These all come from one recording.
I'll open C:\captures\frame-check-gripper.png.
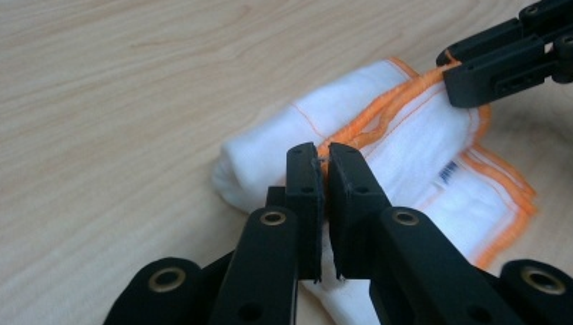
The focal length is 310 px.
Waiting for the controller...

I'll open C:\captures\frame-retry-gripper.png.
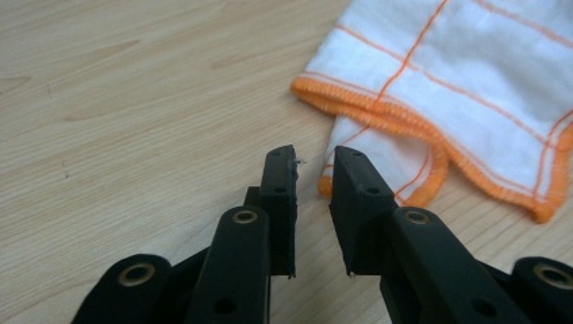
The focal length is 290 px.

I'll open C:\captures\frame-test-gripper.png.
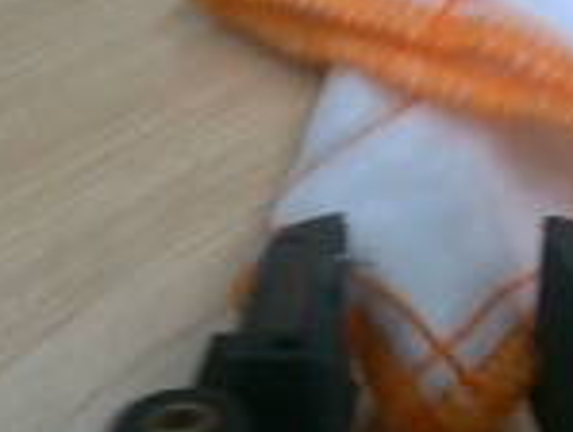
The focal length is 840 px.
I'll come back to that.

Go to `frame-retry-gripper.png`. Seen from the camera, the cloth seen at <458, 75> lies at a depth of 16.5 centimetres.
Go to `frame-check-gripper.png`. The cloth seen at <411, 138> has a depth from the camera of 14.1 centimetres.
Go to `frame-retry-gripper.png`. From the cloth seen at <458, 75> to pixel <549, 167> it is 6.5 centimetres.
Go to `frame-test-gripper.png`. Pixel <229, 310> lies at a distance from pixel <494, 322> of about 4.5 centimetres.
